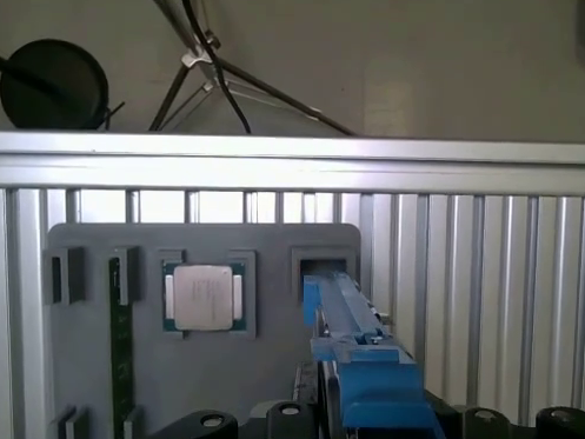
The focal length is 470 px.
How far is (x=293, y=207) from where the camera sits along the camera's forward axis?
1.060 ft

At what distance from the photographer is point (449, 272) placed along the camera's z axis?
0.330 metres

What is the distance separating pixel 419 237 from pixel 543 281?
0.099 metres

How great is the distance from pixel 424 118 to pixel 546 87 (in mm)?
328

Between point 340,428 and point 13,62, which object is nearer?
point 340,428

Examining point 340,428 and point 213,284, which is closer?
point 340,428

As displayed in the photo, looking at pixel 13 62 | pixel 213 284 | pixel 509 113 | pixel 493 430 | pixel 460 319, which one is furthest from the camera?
pixel 509 113

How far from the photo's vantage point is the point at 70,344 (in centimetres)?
30.8

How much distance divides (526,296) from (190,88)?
89.3cm

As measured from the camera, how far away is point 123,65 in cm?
109.9

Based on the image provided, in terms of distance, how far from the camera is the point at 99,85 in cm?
105.4

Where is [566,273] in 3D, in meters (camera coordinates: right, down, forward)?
(0.202, 0.040, 0.332)

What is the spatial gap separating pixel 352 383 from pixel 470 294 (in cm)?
24.4

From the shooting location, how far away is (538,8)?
1.156 metres

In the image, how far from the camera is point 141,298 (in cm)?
30.7

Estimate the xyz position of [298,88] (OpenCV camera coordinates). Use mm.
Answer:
(15, -310, 1122)

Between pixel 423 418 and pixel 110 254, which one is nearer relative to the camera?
pixel 423 418

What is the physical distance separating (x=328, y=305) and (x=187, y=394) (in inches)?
6.90

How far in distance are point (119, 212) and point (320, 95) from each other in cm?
87.8

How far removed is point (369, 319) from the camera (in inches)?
6.21

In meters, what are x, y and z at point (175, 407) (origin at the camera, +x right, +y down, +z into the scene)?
(-0.078, 0.126, 0.310)

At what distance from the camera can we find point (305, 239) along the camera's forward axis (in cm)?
31.2

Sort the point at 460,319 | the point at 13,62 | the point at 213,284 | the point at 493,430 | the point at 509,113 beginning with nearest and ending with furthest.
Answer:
the point at 493,430
the point at 213,284
the point at 460,319
the point at 13,62
the point at 509,113
